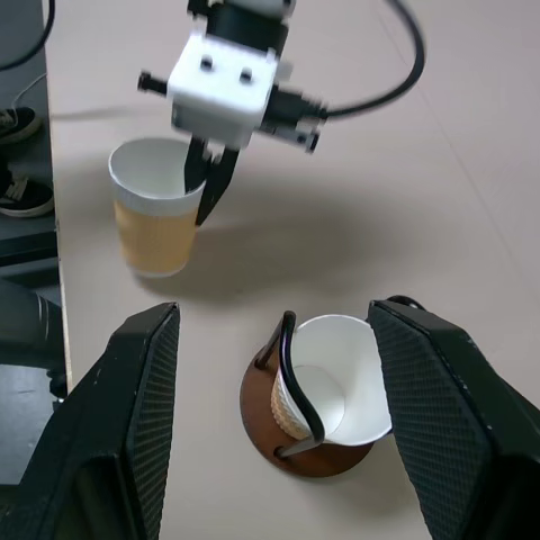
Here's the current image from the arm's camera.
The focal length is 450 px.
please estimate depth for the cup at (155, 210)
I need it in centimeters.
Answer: Approx. 28.3 centimeters
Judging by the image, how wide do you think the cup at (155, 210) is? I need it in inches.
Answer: Approx. 2.3 inches
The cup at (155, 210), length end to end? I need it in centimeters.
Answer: Approx. 10.1 centimeters
